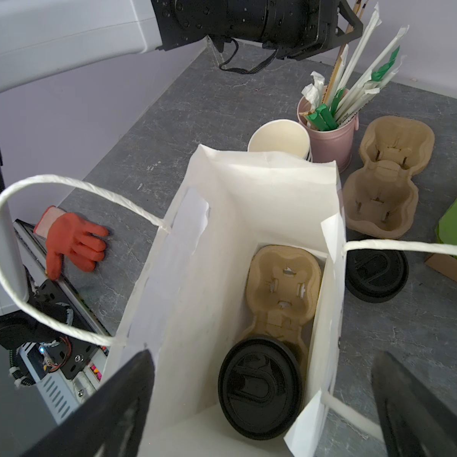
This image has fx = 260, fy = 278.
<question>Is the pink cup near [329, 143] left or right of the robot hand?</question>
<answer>Hmm, right.</answer>
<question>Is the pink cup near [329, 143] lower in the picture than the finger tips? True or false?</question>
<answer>False.</answer>
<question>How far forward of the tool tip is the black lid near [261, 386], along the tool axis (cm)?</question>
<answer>Still 10.0 cm.</answer>
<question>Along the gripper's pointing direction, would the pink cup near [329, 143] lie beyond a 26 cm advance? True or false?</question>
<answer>true</answer>
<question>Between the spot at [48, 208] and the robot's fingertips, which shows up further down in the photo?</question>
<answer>In the photo, the robot's fingertips appear further down.</answer>
